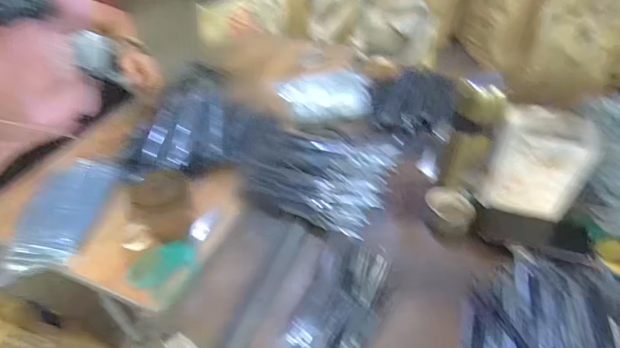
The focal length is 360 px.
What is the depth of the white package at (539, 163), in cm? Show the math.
Edges: (560, 110), (525, 216)
Real size ≈ 17.9 cm
Size in the image = √((560 − 525)² + (216 − 110)²) = 112 px
Depth = focal length × real size / size in the image = 360 × 17.9 / 112 = 57.5 cm
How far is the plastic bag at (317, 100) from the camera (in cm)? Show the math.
Edges: (276, 93), (371, 83)
Real size ≈ 23.7 cm
Size in the image = √((371 − 276)² + (93 − 83)²) = 96 px
Depth = focal length × real size / size in the image = 360 × 23.7 / 96 = 88.9 cm
